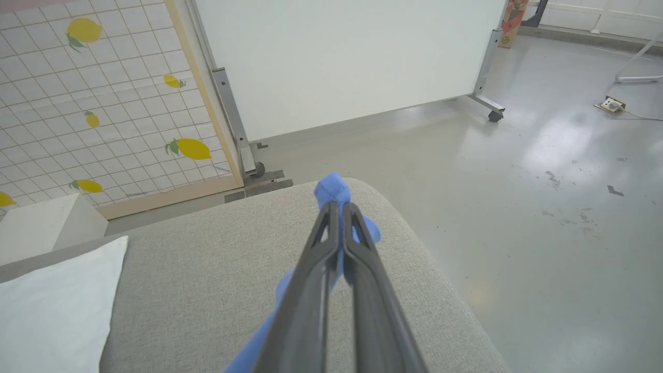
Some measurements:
Between point (90, 18) and the grey padded table at (207, 270), the one more in the foreground is the grey padded table at (207, 270).
Seen from the camera, point (365, 37) lies at a depth of 36.5 inches.
Of the pair point (112, 188) and point (206, 262), the one farther out is point (112, 188).
The scene depth at point (60, 97) is 23.6 inches.
